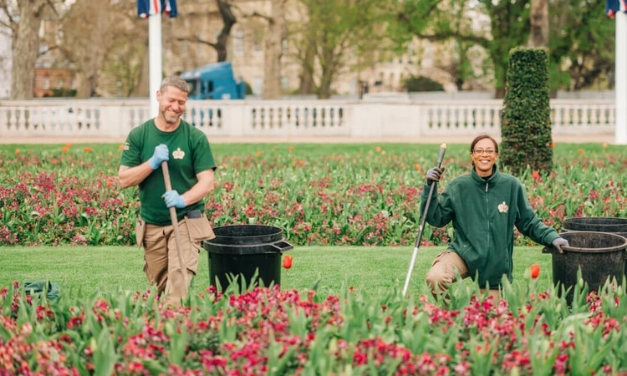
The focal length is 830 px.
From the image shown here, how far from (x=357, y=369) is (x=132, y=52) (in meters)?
45.9

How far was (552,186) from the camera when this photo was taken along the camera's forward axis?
1052 centimetres

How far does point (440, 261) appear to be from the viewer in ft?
18.6

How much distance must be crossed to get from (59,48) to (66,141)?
2045 cm

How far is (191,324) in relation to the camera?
410 centimetres

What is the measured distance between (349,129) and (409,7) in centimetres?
1062

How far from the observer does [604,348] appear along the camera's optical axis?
3668 millimetres

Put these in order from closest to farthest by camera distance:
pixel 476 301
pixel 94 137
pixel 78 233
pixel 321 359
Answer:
pixel 321 359, pixel 476 301, pixel 78 233, pixel 94 137

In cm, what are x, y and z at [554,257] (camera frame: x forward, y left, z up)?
(557, -161, -47)

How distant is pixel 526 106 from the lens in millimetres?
13008

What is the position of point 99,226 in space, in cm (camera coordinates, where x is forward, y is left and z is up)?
(941, 241, -43)

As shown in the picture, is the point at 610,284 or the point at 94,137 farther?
the point at 94,137

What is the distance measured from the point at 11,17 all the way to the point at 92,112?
1376 cm

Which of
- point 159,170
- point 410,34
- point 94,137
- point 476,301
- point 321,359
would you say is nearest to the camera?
point 321,359

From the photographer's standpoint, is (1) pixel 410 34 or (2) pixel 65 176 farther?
(1) pixel 410 34

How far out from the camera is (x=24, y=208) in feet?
31.2

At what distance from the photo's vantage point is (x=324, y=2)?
133ft

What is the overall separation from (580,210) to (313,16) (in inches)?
1292

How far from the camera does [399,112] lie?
2422 centimetres

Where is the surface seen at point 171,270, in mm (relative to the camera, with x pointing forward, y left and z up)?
(5562, 946, -550)

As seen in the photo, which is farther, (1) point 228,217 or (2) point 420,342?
(1) point 228,217

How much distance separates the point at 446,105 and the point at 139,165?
19704 mm

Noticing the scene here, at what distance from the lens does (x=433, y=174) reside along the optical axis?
542 centimetres
